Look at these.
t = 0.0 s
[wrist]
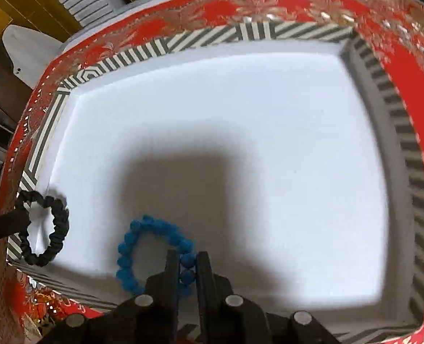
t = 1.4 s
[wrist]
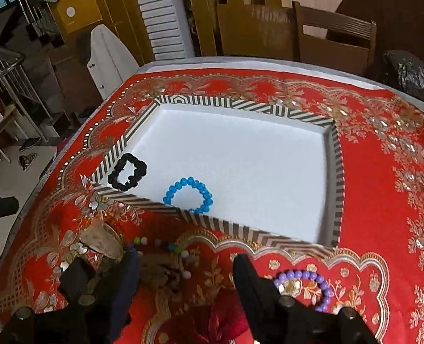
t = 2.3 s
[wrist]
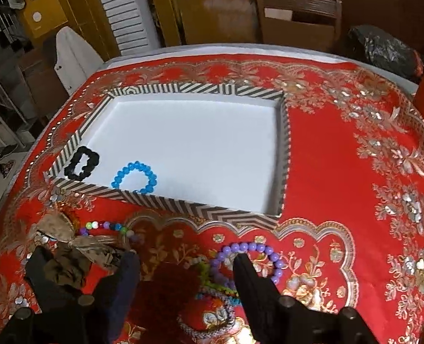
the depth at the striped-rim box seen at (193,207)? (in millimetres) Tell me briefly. 226 millimeters.
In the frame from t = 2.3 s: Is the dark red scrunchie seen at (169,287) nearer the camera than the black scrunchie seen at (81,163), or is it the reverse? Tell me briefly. It's the dark red scrunchie.
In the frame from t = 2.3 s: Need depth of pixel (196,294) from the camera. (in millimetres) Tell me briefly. Pixel (196,294) sits about 180 millimeters away.
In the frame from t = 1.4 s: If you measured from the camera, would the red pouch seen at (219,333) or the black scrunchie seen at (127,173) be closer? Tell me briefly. It looks like the red pouch is nearer.
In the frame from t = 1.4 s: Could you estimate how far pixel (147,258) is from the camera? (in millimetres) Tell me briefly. Depth: 236 millimeters.
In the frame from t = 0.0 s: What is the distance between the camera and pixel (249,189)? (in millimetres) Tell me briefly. Approximately 145 millimeters.
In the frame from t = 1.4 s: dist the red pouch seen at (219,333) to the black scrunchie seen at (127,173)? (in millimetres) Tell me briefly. Roughly 267 millimeters in a straight line.
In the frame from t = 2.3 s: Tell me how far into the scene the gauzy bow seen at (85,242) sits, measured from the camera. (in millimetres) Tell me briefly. The gauzy bow seen at (85,242) sits about 210 millimeters away.
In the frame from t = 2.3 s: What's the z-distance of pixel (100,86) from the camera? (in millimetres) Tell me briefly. 508 millimeters or so.
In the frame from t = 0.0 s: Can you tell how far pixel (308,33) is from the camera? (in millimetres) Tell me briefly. Looks like 160 millimeters.
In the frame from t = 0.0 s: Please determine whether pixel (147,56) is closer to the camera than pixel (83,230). No
